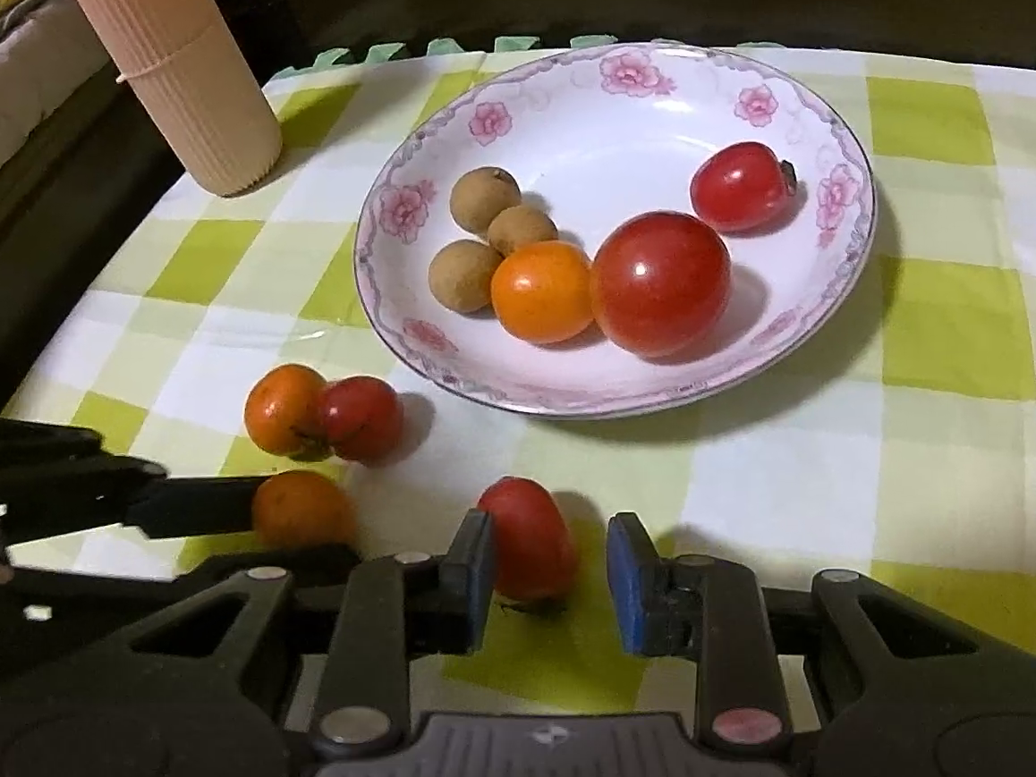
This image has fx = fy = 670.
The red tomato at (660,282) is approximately 4 cm in width.
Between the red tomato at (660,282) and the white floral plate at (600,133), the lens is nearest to the red tomato.
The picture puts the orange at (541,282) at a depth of 20 cm.
